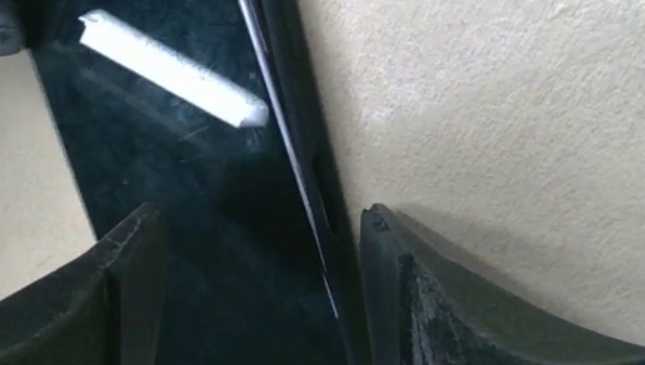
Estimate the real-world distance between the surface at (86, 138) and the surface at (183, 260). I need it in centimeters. 4.5 cm.
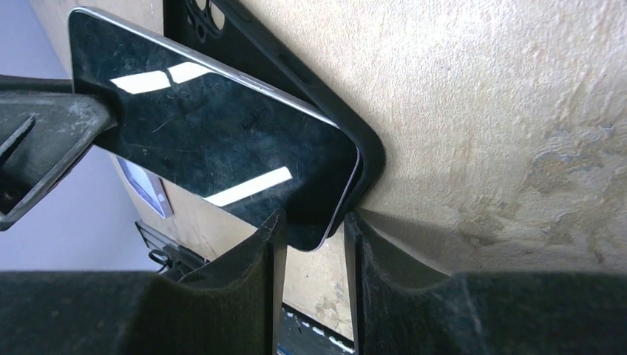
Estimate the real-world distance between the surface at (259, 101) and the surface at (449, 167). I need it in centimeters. 7.9 cm.
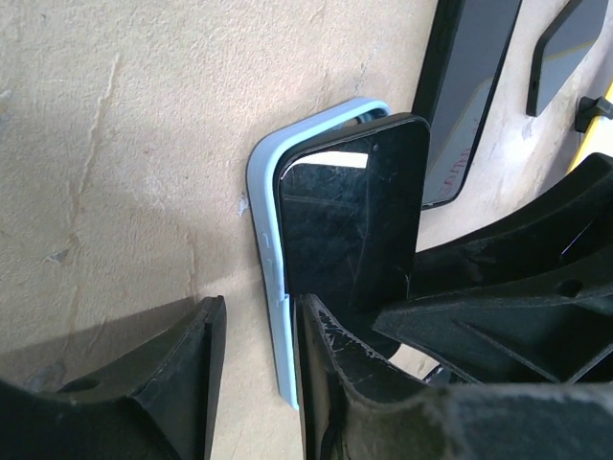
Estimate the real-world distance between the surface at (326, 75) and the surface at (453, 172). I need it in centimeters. 13.1 cm.
